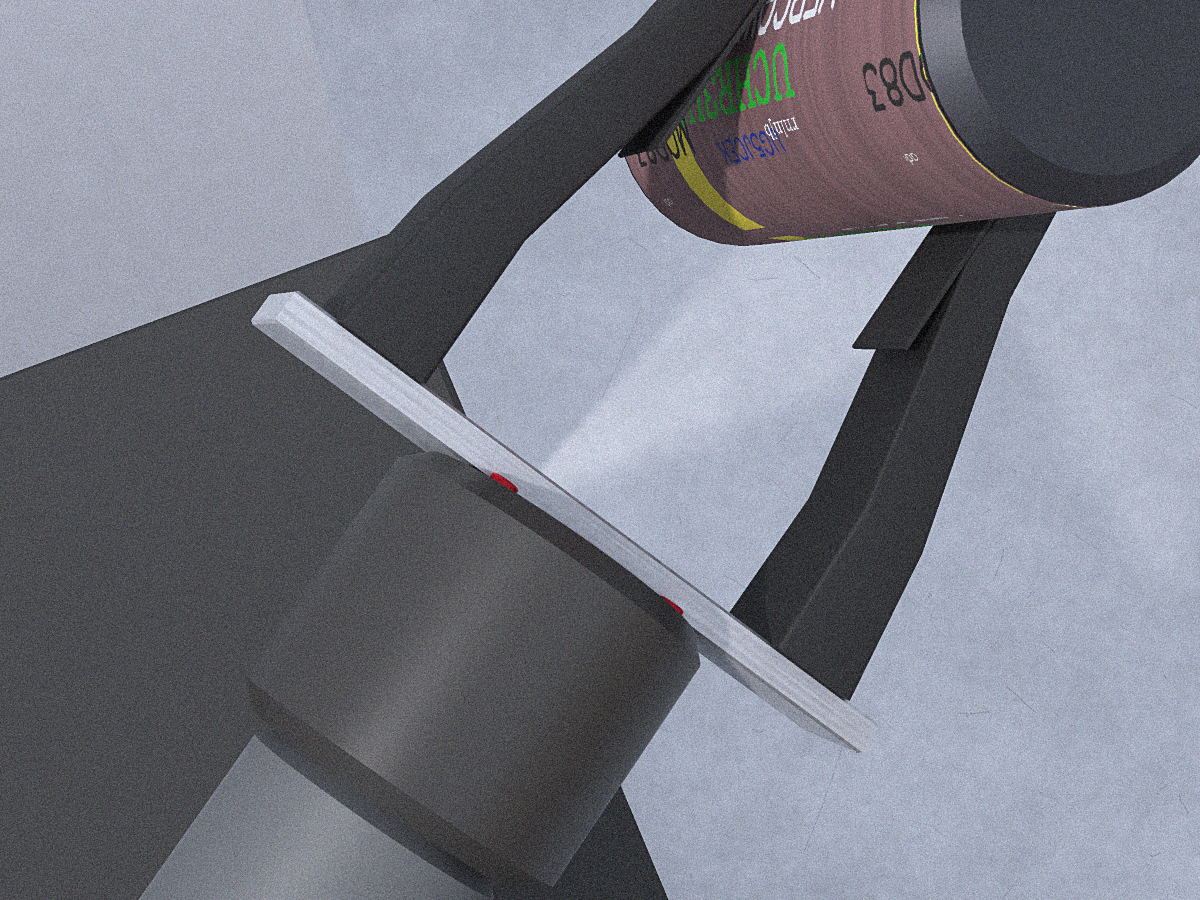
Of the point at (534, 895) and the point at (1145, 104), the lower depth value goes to the point at (1145, 104).
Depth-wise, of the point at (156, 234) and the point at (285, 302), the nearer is the point at (285, 302).
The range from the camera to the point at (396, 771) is 30 cm.
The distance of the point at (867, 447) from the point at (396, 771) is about 10 cm.
